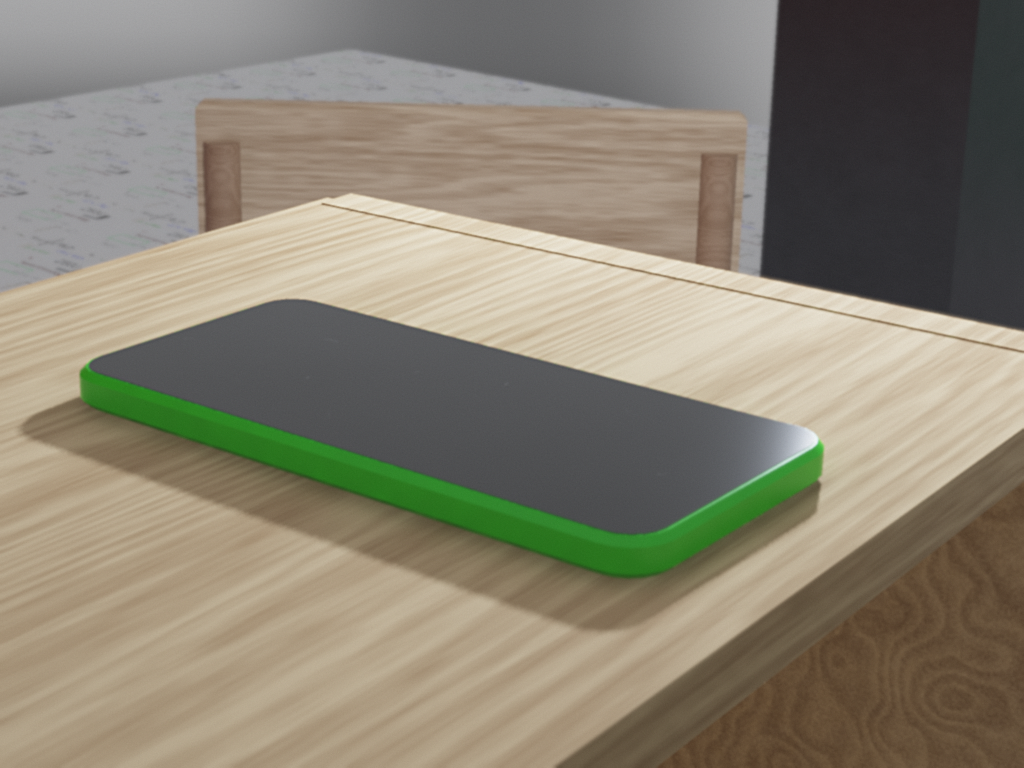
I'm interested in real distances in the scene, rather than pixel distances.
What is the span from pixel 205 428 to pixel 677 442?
93mm

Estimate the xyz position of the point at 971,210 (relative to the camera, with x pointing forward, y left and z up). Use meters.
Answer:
(3.430, -0.783, 0.296)

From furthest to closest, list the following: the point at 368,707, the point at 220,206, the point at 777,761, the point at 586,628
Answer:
the point at 220,206 → the point at 777,761 → the point at 586,628 → the point at 368,707

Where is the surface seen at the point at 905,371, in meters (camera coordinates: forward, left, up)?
(0.455, -0.089, 0.003)

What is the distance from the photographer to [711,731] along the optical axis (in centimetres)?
55.2

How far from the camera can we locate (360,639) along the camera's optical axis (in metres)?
0.323

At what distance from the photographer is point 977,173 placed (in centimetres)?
341.5

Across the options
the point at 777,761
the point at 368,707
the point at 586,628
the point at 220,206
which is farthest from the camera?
the point at 220,206

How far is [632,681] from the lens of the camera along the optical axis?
312 millimetres

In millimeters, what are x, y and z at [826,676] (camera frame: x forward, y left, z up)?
(525, -82, -76)

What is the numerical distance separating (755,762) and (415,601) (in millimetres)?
234

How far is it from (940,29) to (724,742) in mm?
2944

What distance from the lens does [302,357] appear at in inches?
16.89

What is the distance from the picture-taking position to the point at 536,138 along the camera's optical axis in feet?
5.031

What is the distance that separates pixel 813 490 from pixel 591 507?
0.177ft

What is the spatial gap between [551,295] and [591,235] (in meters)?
1.060

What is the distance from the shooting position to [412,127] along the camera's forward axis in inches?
60.30

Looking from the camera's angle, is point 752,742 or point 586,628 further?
point 752,742

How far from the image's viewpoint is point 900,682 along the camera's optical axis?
51.2 centimetres

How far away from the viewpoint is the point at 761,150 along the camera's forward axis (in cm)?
525.6

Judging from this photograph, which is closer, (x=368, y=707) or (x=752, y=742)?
(x=368, y=707)

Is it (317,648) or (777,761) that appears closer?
(317,648)

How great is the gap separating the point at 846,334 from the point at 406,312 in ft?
0.347
